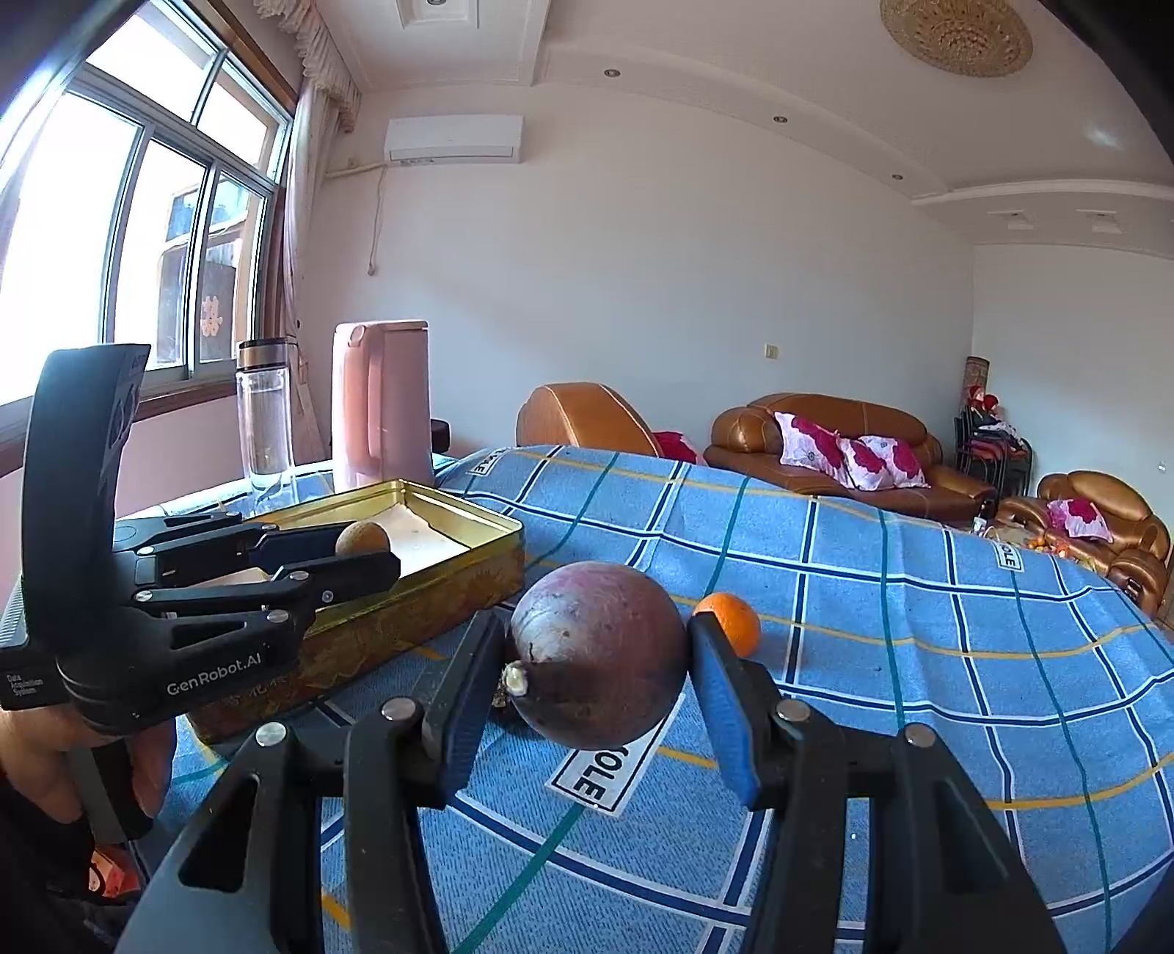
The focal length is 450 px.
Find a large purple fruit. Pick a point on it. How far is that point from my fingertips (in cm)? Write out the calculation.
Where the fingertips would meet: at (596, 629), depth ≈ 12.9 cm
Large purple fruit: at (597, 661), depth ≈ 9.6 cm
Ahead = object depth − fingertip depth = 9.6 − 12.9 = -3.3 cm
Right of the fingertips ≈ 0.0 cm
Down from the fingertips ≈ -0.2 cm
Total distance = √(ahead² + right² + down²) = √((-3.3)² + 0.0² + (-0.2)²) = 3.3 cm
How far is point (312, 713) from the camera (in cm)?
19.5
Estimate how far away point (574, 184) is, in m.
2.149
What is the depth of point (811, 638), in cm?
29.3
